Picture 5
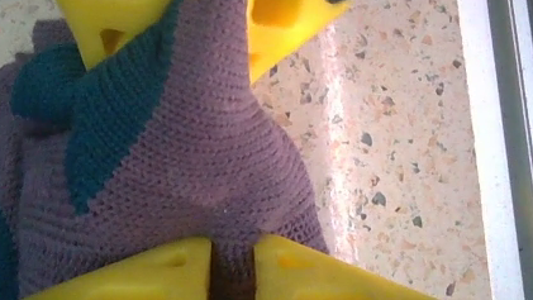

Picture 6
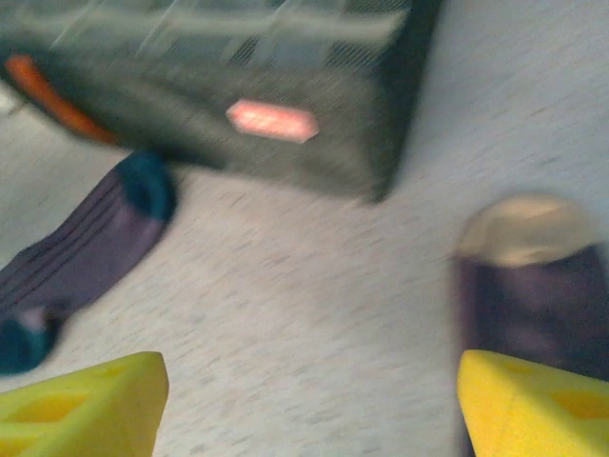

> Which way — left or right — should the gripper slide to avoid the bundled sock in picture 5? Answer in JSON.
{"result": "right"}
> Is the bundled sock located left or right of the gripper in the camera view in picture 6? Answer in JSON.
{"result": "left"}
